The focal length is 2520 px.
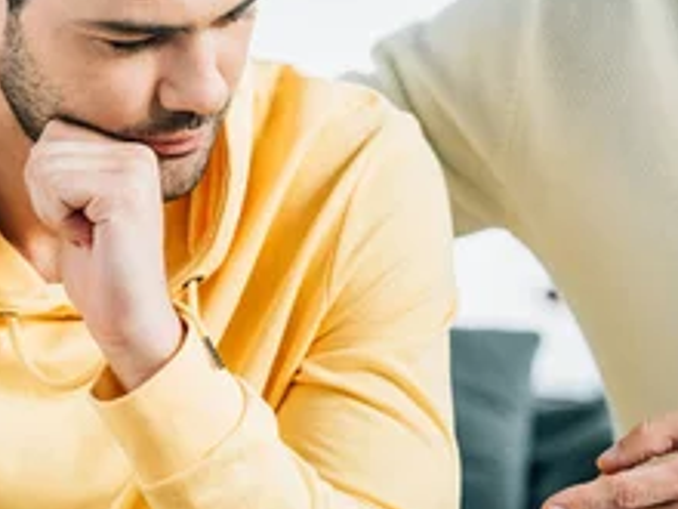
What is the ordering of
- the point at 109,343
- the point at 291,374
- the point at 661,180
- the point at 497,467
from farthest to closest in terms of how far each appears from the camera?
the point at 497,467, the point at 661,180, the point at 291,374, the point at 109,343

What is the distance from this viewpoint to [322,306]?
6.26 feet

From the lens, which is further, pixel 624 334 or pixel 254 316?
pixel 624 334

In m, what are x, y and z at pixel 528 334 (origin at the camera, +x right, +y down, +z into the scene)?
(0.26, 0.11, 3.41)

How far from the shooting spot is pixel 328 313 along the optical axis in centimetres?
192

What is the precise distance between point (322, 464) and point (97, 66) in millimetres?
332

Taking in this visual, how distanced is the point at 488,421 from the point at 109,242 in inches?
64.6

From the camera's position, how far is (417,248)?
1951 millimetres

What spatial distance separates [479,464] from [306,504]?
1.46 m

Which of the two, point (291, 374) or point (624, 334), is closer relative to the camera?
point (291, 374)

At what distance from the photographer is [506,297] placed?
4826 millimetres

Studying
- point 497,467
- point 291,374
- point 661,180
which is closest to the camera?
point 291,374

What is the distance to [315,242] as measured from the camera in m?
1.90

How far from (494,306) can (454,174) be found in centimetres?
241

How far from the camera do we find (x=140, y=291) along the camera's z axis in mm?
1618

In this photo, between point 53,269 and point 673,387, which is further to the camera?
point 673,387

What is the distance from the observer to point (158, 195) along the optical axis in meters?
1.69

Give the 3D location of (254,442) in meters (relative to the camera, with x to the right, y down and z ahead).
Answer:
(-0.06, 0.12, 1.66)

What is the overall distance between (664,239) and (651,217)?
0.9 inches

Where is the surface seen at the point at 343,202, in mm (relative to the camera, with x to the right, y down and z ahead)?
(4, -40, 1918)

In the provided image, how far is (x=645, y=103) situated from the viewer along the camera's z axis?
7.54 ft

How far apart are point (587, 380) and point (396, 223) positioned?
2946 millimetres

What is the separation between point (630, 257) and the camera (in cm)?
229
